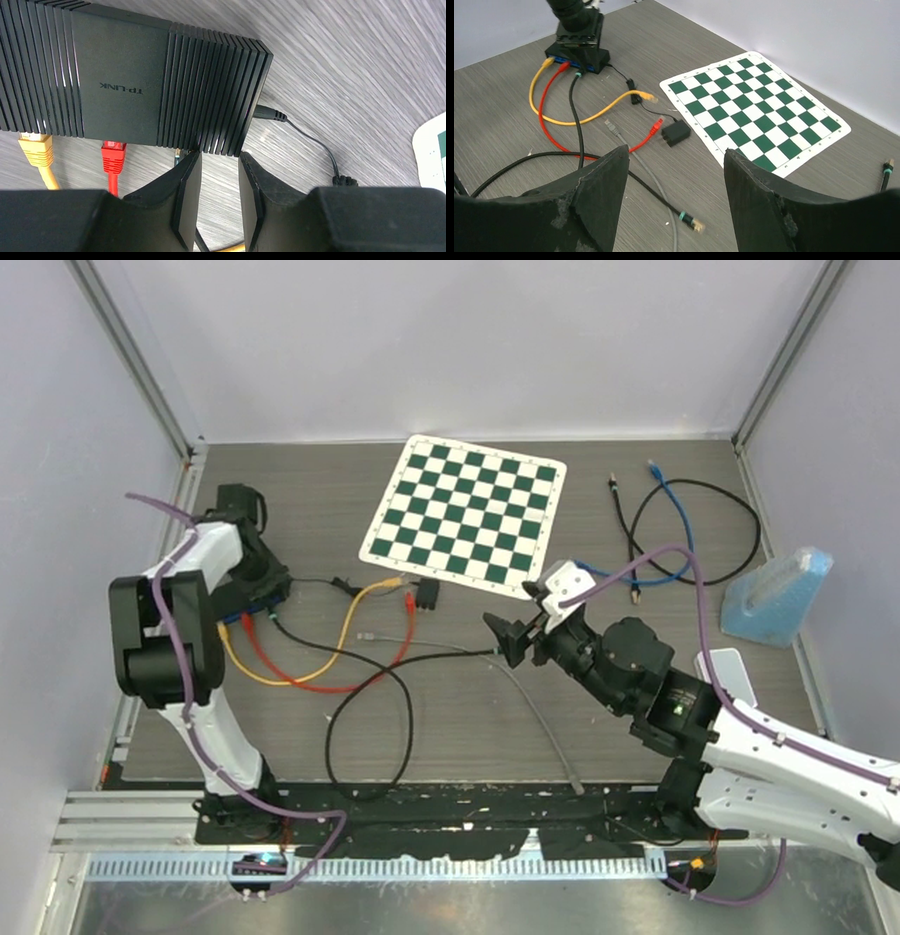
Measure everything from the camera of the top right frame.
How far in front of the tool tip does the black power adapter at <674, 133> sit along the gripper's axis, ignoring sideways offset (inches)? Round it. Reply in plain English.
8 inches ahead.
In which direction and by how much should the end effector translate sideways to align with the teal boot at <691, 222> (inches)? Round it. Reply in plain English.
It's 1 inch right.
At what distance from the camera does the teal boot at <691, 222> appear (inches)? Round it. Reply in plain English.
14 inches, roughly.
